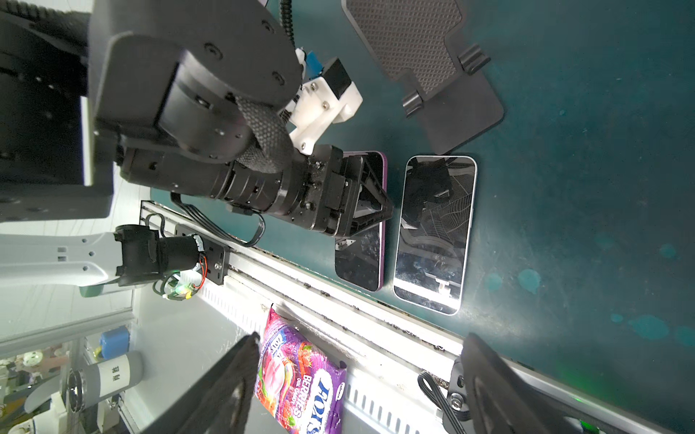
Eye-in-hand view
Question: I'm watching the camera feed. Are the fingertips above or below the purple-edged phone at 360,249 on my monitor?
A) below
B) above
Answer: A)

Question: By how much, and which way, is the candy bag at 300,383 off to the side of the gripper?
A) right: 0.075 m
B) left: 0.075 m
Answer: B)

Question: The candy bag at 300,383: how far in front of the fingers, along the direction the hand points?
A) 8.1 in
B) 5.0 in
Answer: B)

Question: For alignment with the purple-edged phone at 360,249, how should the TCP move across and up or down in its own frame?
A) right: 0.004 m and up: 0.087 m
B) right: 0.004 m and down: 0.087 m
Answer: B)

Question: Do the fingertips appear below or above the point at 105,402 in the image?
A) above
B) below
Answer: A)

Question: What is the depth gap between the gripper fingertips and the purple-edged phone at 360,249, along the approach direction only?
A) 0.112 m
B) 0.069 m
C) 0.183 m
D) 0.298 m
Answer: C)

